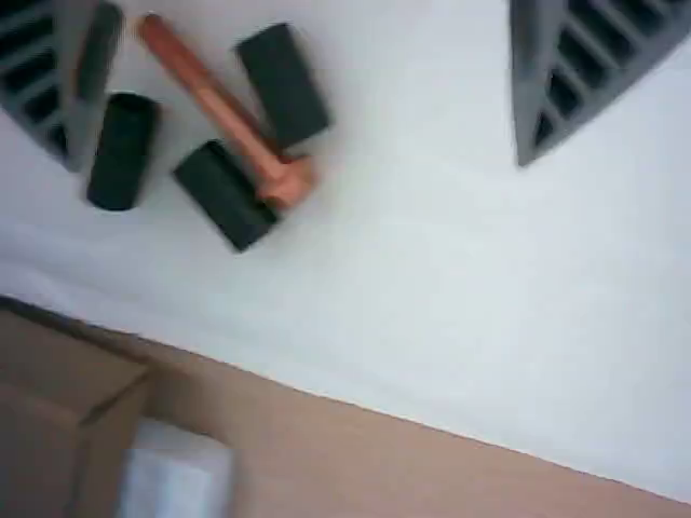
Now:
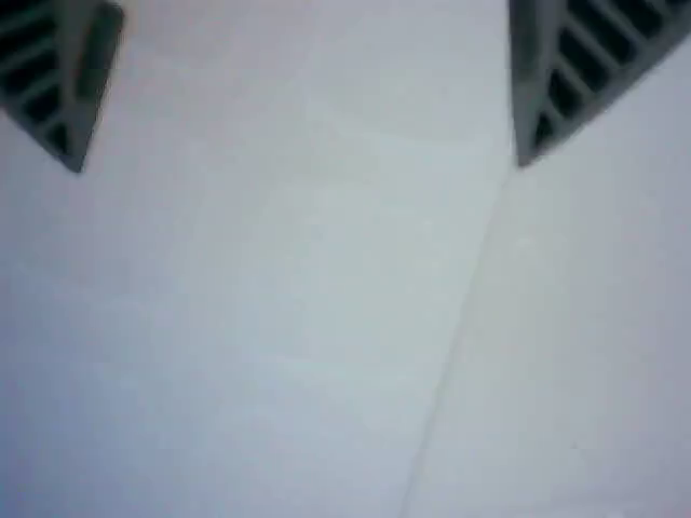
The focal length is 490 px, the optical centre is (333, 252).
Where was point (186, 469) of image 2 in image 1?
out of view
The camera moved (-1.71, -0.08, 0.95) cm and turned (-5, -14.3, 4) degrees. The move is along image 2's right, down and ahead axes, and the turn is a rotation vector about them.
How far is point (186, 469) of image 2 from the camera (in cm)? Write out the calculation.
In image 1: out of view, so can't triangulate
Depth ≈ 26.5 cm
